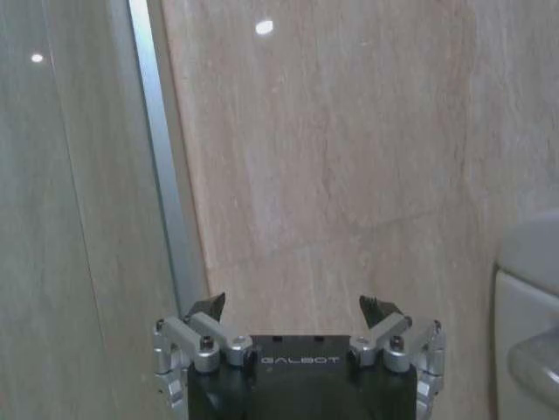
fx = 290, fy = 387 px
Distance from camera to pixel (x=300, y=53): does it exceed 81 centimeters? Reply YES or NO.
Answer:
NO
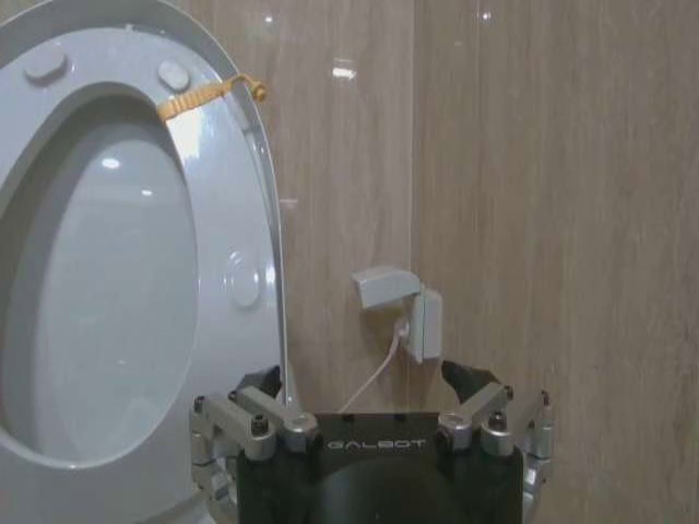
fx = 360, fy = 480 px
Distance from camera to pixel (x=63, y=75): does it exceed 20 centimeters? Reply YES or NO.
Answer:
YES
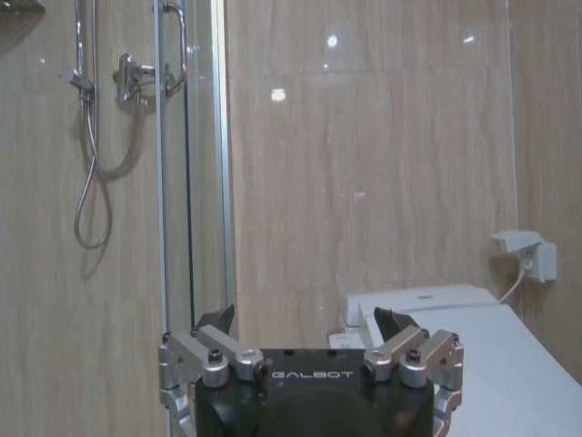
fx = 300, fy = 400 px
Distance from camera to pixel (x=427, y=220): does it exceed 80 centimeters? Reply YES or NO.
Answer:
YES
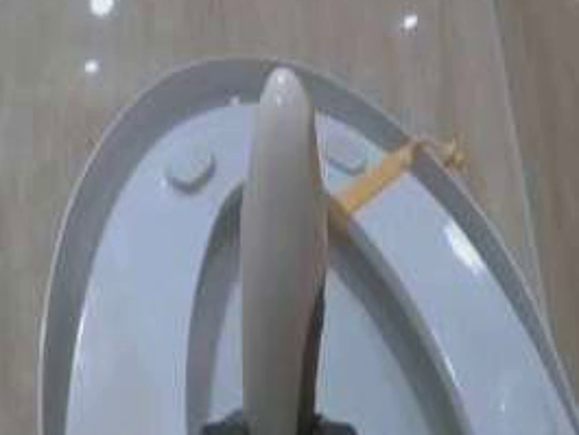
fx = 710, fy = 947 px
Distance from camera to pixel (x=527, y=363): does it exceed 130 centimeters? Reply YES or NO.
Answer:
NO
